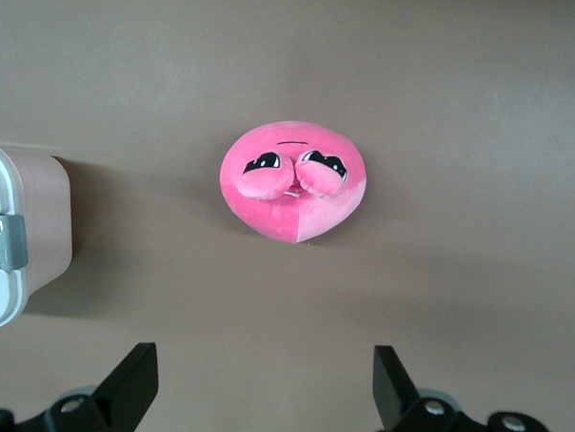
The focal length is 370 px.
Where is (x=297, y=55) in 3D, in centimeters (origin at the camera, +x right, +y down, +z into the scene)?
(1.4, -22.4, 51.7)

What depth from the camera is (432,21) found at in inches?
19.64

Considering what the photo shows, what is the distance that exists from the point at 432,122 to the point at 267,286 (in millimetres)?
345

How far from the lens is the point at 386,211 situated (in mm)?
547

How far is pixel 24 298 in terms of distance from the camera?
1.382ft

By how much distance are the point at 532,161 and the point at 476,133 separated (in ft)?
0.303

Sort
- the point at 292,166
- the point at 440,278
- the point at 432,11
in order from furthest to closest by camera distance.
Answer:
the point at 440,278 → the point at 432,11 → the point at 292,166

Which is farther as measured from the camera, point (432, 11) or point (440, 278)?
point (440, 278)

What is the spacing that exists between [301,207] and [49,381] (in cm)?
55.8

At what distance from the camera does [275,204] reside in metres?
0.420

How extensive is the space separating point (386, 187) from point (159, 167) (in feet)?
1.110

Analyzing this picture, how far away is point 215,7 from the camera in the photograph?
0.512 meters

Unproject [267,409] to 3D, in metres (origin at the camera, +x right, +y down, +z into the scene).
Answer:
(-0.033, 0.326, 0.614)

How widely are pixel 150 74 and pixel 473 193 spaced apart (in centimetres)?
49.9

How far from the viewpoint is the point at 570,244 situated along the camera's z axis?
0.539 m

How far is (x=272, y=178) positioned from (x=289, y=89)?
221mm

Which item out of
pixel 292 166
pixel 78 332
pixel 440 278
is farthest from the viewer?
pixel 78 332

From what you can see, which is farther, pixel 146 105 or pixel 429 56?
pixel 146 105

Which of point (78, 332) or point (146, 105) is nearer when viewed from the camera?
point (146, 105)

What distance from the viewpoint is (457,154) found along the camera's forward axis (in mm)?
527

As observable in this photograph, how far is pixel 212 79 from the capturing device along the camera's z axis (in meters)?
0.528

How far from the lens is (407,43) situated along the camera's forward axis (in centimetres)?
50.5

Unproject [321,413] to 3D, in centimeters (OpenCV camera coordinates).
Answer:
(5.7, 33.1, 61.0)
